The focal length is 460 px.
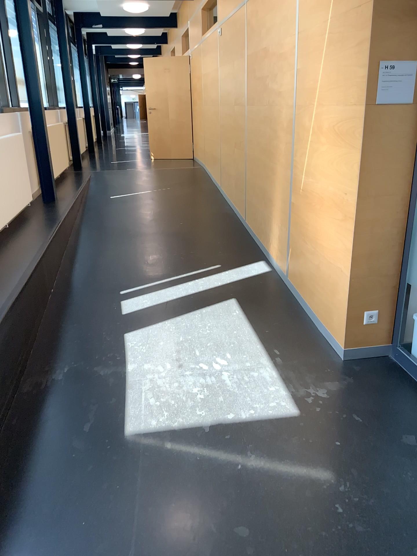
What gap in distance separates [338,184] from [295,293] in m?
1.25

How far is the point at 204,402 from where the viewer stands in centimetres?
262

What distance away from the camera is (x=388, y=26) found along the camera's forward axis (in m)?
2.38

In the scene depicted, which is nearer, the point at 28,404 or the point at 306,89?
the point at 28,404

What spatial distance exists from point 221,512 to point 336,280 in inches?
62.4

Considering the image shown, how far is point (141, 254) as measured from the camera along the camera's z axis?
4734 millimetres

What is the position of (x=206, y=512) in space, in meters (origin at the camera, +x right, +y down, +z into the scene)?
(-0.01, 0.99, 1.90)

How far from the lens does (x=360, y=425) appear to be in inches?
93.7

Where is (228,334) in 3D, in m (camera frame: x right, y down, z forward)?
(0.15, 0.45, 3.34)

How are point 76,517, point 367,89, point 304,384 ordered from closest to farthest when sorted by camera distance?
point 76,517, point 367,89, point 304,384

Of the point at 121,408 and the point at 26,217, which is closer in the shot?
the point at 121,408

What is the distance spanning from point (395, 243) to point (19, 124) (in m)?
3.83

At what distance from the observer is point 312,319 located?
11.4 feet

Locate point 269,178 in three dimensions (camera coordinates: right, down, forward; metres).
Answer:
(0.57, -0.87, 4.30)

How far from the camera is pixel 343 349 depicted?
2.97m

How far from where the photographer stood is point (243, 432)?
2359 mm

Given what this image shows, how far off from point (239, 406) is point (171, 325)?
1.06 metres

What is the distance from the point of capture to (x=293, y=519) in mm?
1865

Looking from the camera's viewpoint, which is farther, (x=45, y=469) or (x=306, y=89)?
(x=306, y=89)

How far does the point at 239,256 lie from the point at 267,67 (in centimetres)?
178

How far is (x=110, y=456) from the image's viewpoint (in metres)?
2.22

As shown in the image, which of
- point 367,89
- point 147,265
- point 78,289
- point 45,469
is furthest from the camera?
point 147,265

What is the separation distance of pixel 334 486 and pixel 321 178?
76.6 inches
